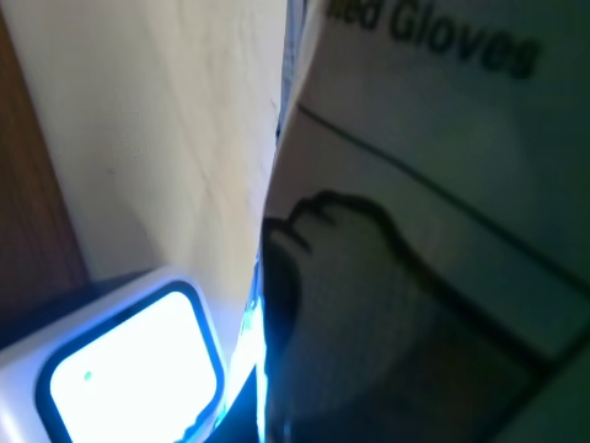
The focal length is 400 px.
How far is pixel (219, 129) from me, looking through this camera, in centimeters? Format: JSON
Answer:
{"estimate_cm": 23.9}
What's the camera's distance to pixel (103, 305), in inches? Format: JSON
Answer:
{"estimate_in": 6.6}
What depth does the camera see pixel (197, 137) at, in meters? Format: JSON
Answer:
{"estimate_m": 0.242}
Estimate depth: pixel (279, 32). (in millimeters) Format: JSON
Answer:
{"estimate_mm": 226}
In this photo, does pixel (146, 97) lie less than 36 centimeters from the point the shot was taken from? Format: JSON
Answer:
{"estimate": true}
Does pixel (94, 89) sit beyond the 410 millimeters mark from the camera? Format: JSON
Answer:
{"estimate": false}
